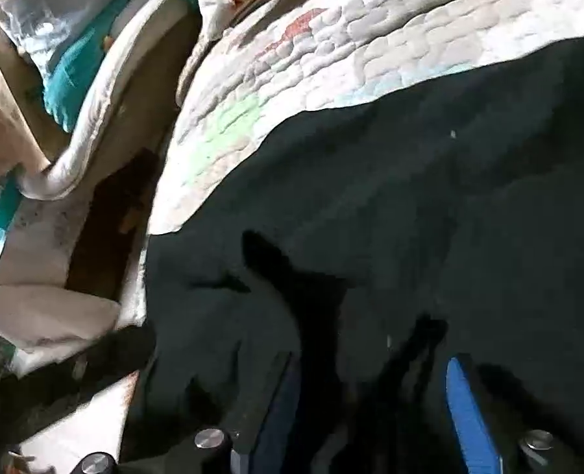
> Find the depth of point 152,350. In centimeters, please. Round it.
Approximately 16 cm.
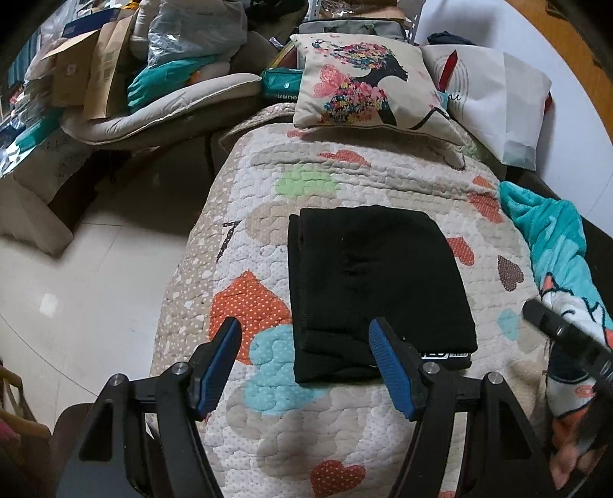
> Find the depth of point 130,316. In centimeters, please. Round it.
Approximately 51 cm.
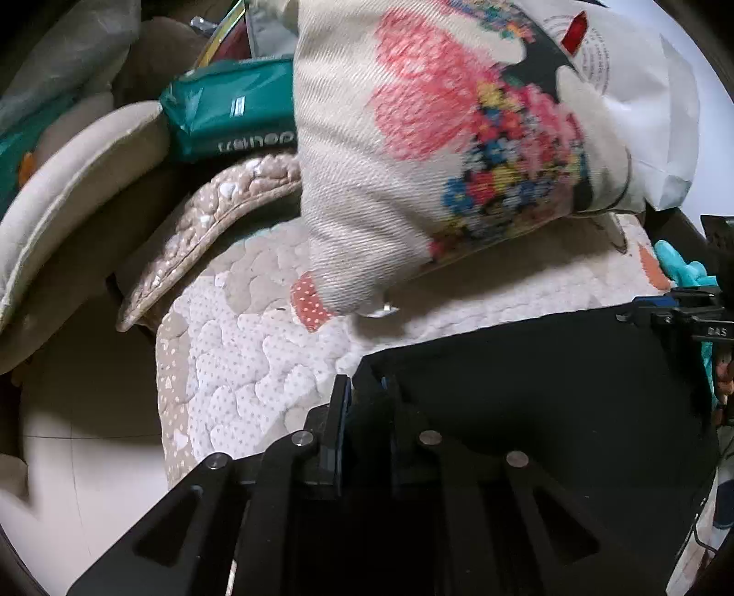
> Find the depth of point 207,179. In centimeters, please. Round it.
Approximately 18 cm.
